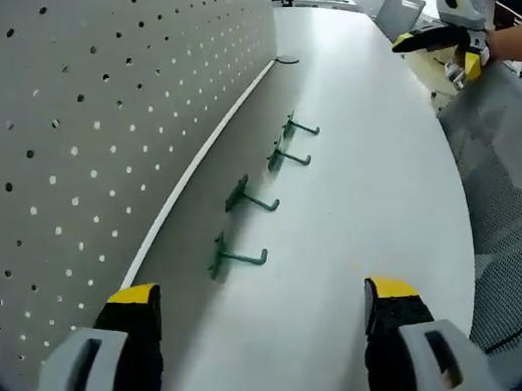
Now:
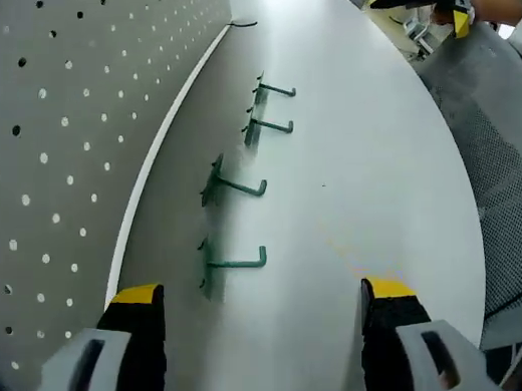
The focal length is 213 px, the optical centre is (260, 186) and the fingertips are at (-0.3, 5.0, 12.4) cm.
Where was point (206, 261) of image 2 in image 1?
[218, 251]
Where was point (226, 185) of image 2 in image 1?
[247, 199]
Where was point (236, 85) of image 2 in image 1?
[269, 120]
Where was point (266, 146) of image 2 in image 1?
[285, 174]
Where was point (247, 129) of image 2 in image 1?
[271, 158]
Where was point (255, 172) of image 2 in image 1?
[272, 194]
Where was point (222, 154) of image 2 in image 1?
[247, 175]
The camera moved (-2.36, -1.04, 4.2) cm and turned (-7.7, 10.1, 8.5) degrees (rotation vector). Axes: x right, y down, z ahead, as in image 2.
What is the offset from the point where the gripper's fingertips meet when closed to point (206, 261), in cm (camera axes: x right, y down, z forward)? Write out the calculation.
Match in image 1: (218, 251)
Lens distortion: small
Corrected for the turn = (218, 251) rotated by (7.7, -10.1, -8.5) degrees = (188, 231)
Parallax in y = 231 − 261 = -30 px
Pixels from centre = 231 − 186 = 45 px
Depth = (focal length × move down − pixels from centre × move ahead) ÷ parallax = (213 × (-1.04) − 45 × 4.2) ÷ (-30) = (-221.52 − 189) ÷ (-30) = -410.52 ÷ (-30) = 13.7 cm
Right of the camera ≈ -3.8 cm
Down from the camera ≈ 5.1 cm
From the fingertips = (right, down, depth) − fingertips = (-3.8, 5.1, 13.7) − (-0.3, 5.0, 12.4) = (-3.5, 0.1, 1.3) cm
Between the fingers? maybe
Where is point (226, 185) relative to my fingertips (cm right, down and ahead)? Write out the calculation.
Match in image 1: (247, 199)
Lens distortion: small
Corrected for the turn = (247, 199) rotated by (7.7, -10.1, -8.5) degrees = (209, 175)
Parallax in x = 209 − 226 = -17 px
Pixels from centre = 209 − 260 = -51 px
Depth = (focal length × move right − pixels from centre × move ahead) ÷ parallax = (213 × (-2.36) − (-51) × 4.2) ÷ (-17) = (-502.68 − (-214.2)) ÷ (-17) = -288.48 ÷ (-17) = 17.0 cm
Right of the camera = (x − centre x) × depth ÷ focal length = (226 − 260) × 17.0 ÷ 213 = -2.7 cm
Down from the camera = (y − centre y) × depth ÷ focal length = (185 − 186) × 17.0 ÷ 213 = -0.1 cm
From the fingertips = (right, down, depth) − fingertips = (-2.7, -0.1, 17.0) − (-0.3, 5.0, 12.4) = (-2.4, -5.1, 4.6) cm
Between the fingers? no
